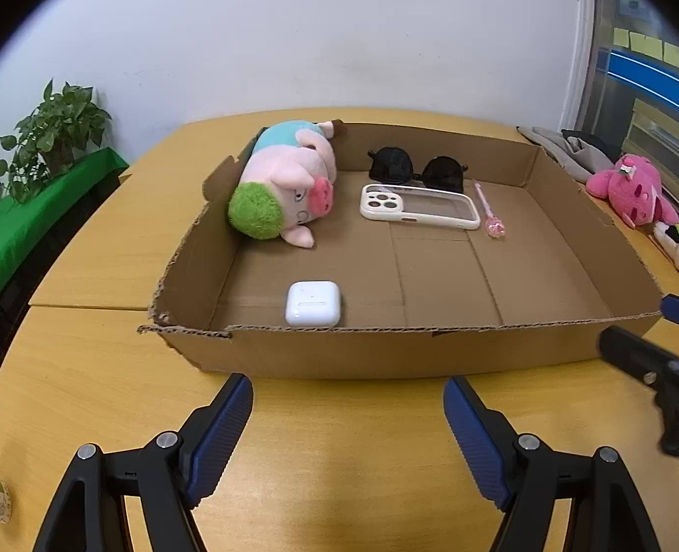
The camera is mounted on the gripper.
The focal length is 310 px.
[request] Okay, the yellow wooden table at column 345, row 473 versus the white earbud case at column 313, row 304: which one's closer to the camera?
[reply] The yellow wooden table
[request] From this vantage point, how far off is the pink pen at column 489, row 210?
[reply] 36.2 centimetres
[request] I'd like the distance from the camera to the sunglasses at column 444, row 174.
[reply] 39.6 centimetres
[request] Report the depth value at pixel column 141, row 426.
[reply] 18.1 centimetres
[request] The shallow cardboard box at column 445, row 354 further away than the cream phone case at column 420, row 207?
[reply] No
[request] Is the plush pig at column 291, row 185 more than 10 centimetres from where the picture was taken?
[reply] Yes
